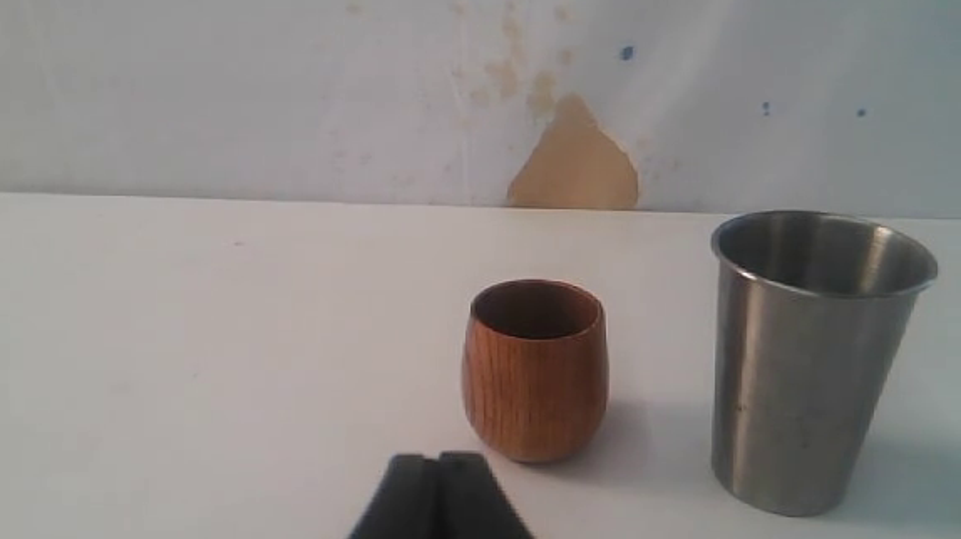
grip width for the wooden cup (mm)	72
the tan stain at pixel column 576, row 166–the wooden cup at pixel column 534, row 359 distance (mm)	327
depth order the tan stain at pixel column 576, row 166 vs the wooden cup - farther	tan stain
